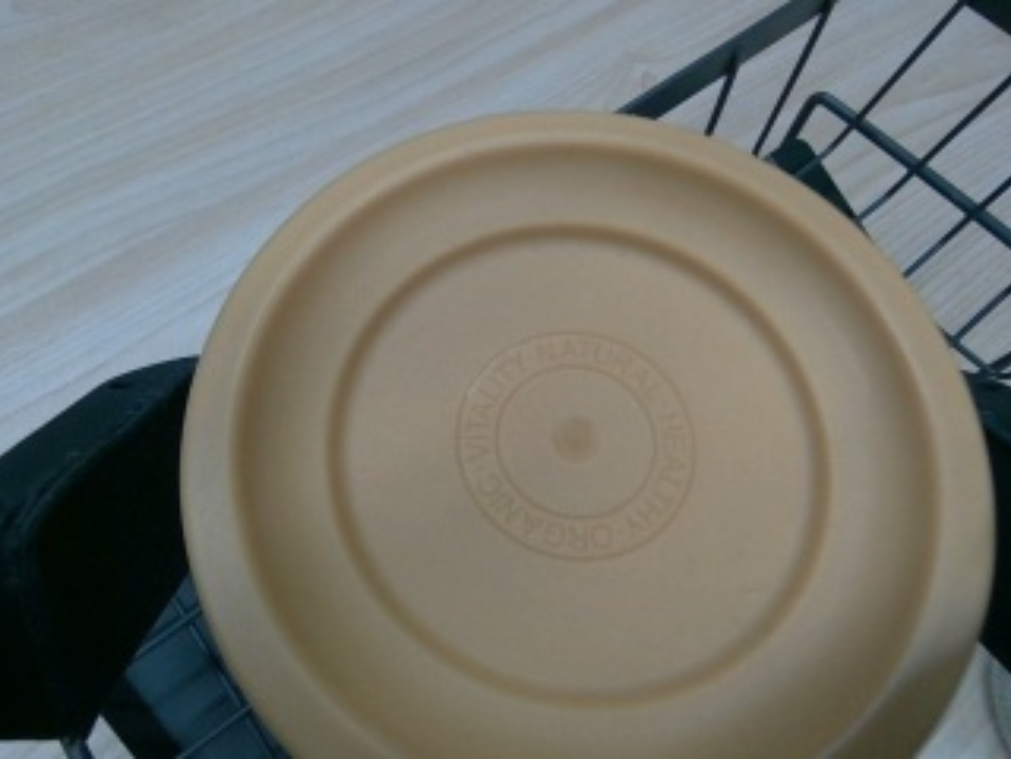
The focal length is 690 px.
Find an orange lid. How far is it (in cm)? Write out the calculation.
Position in the image: (589, 485)
Opposite edges: (187, 438), (977, 432)
Size in the image = √((977 − 187)² + (438 − 432)²) = 790 px
Physical size ≈ 7.1 cm
Distance = focal length × physical size ÷ size in the image = 690 × 7.1 ÷ 790 = 6.2 cm
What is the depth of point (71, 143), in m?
0.244
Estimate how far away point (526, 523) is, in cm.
6.3
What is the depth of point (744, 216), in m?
0.071
